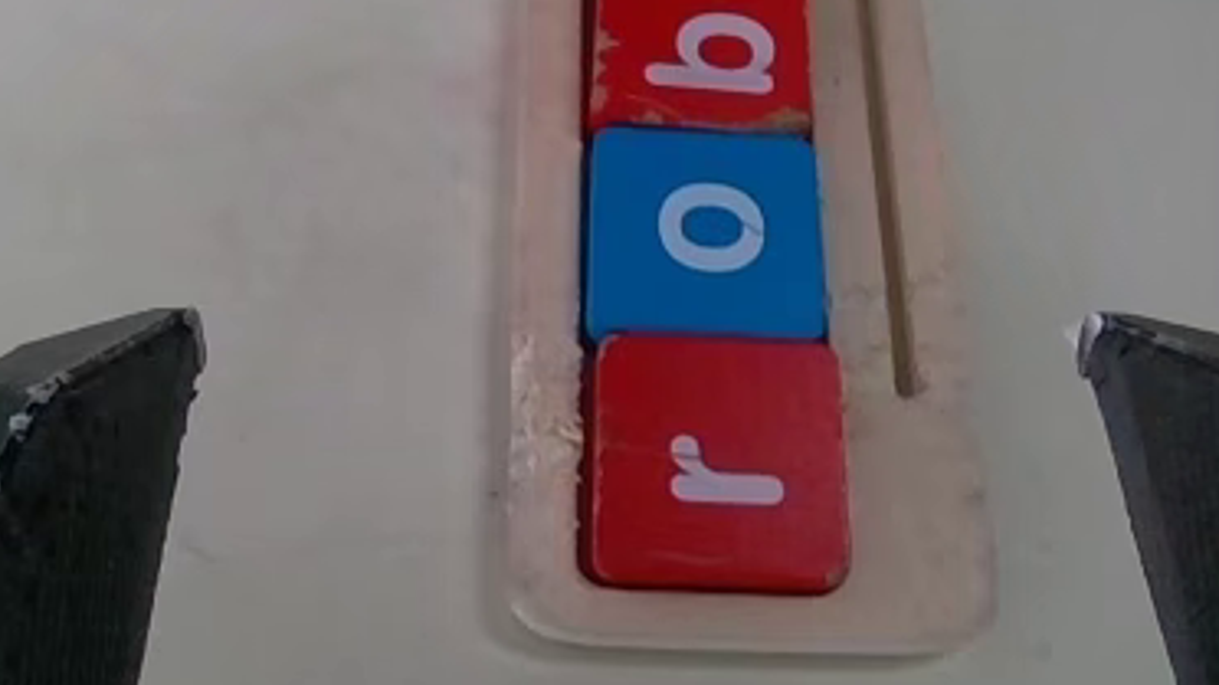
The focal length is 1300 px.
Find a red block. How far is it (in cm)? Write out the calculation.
Position in the image: (712, 447)
Edges: (591, 460), (843, 471)
Span in pixels = sqrt((843 - 591)^2 + (471 - 460)^2) = 252 px
Physical span: about 3.0 cm
Distance from the camera = focal length * physical span / span in pixels = 1300 * 3.0 / 252 = 15.5 cm
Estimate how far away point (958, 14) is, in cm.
19.6
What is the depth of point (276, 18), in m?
0.193
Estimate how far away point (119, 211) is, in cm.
17.8
